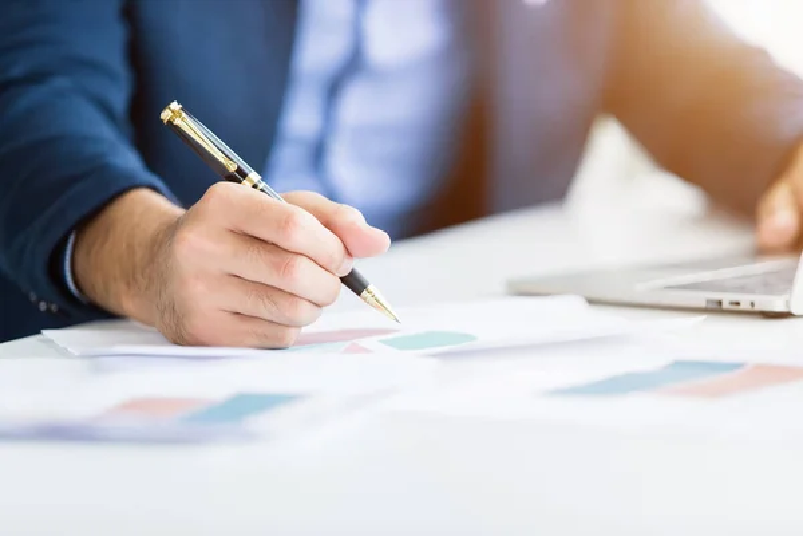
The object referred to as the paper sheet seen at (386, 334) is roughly 10.3 inches long.
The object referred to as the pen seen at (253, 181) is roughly 5.3 inches long.
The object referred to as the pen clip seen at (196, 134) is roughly 1.6 inches long.
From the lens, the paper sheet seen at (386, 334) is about 25.0 inches away.
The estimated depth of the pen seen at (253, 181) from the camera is 25.3 inches.
